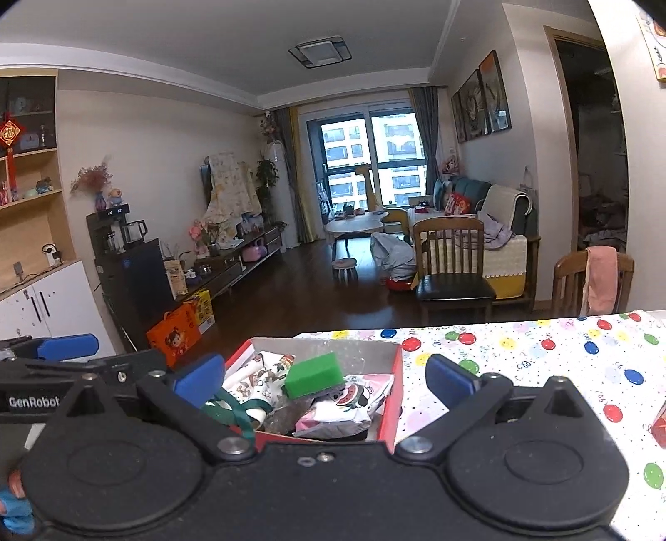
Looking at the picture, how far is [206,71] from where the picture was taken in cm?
265.5

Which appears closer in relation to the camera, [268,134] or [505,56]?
[505,56]

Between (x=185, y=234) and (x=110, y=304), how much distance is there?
3.940 ft

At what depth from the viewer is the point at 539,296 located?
6.208ft

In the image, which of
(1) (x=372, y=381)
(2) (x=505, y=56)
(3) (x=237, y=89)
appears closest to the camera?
(1) (x=372, y=381)

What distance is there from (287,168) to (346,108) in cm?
136.5

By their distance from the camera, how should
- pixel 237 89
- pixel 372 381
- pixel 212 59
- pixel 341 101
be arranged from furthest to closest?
pixel 341 101 > pixel 237 89 > pixel 212 59 > pixel 372 381

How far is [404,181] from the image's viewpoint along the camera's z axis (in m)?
4.72

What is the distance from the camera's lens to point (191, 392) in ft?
0.33

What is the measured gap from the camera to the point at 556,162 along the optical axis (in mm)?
1545

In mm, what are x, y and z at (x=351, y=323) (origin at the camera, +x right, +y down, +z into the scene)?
(180, 277, 2323)

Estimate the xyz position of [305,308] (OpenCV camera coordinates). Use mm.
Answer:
(-191, 192, 2715)

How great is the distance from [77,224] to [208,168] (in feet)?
6.12

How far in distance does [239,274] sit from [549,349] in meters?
3.21

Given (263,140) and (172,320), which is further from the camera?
(263,140)

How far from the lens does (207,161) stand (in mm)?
3238

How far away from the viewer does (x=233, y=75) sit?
9.791 feet

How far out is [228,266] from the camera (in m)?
3.18

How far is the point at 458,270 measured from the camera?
1.82m

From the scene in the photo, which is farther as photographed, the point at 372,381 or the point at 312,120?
the point at 312,120

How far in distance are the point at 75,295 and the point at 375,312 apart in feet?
7.03

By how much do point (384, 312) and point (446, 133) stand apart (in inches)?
128.87

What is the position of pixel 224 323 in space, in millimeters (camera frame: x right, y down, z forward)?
(-898, 329, 2621)
